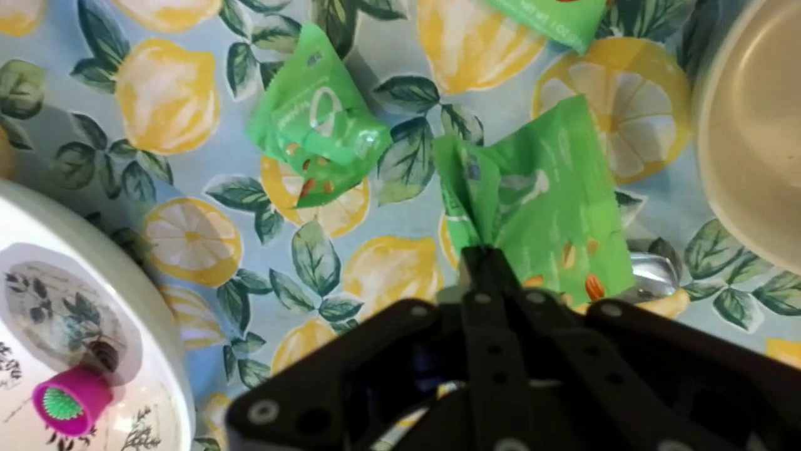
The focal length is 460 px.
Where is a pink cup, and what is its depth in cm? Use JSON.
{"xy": [82, 383], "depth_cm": 39.8}
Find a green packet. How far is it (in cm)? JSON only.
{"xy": [315, 129], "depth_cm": 24.5}
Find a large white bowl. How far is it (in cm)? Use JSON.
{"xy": [749, 89], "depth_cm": 21.3}
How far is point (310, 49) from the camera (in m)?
0.246
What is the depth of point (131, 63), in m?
0.290
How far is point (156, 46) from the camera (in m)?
0.281
